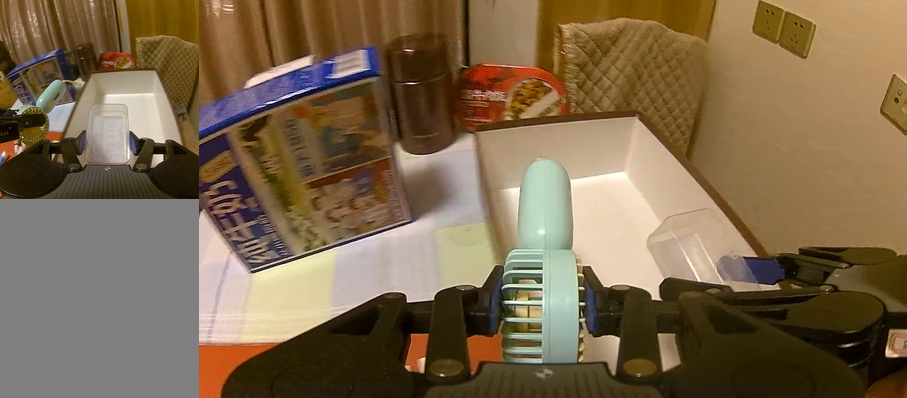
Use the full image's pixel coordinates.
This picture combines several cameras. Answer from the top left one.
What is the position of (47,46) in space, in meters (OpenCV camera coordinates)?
(-0.749, -0.761, 1.406)

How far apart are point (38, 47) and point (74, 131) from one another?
1.65 metres

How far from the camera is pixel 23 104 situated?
49.1cm

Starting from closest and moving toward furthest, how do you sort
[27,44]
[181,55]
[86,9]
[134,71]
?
[134,71], [181,55], [86,9], [27,44]

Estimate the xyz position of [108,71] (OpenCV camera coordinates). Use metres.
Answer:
(0.032, -0.104, 0.417)

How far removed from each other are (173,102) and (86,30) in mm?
1252

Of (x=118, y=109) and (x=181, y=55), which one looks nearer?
(x=118, y=109)

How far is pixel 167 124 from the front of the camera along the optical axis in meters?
0.25

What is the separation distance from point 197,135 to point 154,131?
65.9cm

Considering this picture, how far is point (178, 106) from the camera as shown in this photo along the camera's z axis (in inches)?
26.74

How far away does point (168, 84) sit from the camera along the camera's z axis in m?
0.62

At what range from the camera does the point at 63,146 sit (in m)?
0.08

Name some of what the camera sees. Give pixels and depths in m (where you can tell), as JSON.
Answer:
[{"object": "clear plastic case", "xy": [108, 133]}, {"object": "white box", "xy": [123, 82], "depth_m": 0.434}]

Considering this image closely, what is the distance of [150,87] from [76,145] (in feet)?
1.33

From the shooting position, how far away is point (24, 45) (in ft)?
4.44

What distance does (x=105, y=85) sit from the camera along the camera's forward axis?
0.46 metres

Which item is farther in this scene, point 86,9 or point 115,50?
point 115,50

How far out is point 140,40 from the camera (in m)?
0.51
